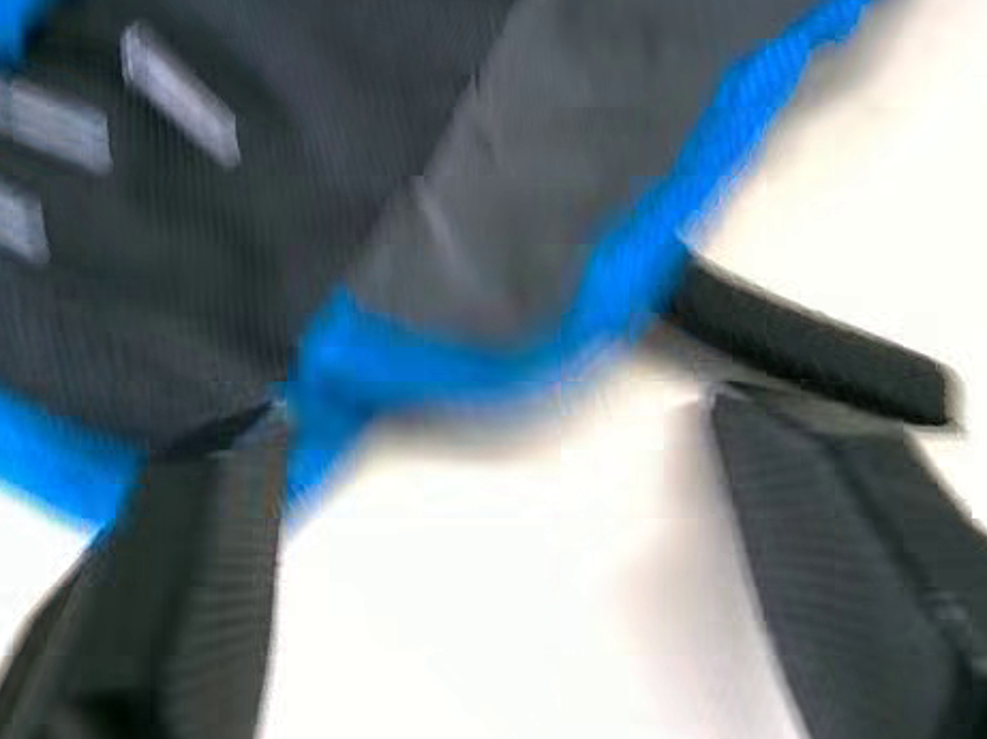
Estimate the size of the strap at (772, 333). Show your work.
True size ≈ 3.4 cm
Edge pixels: (673, 290), (953, 413)
Size in the image = √((953 − 673)² + (413 − 290)²) = 306 px
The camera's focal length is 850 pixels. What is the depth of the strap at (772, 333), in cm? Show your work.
Depth = focal length × true size ÷ size in the image = 850 × 3.4 ÷ 306 = 9.4 cm
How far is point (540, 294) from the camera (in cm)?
11.0
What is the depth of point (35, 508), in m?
0.114
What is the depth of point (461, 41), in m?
0.126
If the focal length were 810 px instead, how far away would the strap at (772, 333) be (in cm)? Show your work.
Depth = focal length × true size ÷ size in the image = 810 × 3.4 ÷ 306 = 9.0 cm
